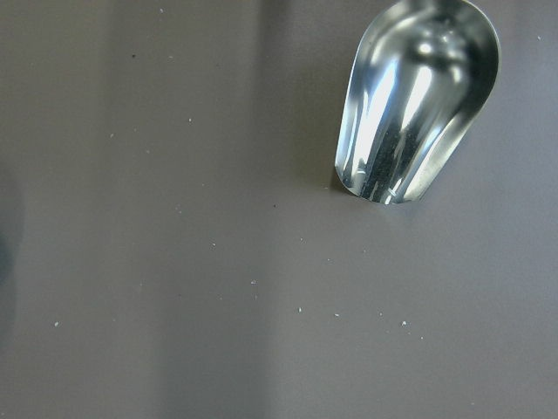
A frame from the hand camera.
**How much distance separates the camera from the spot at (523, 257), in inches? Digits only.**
12.0

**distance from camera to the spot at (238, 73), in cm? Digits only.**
31.8

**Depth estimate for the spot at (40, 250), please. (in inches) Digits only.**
12.8

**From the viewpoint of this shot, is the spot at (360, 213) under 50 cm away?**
yes

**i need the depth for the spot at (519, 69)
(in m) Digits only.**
0.307

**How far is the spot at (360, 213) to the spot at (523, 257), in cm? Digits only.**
12.7

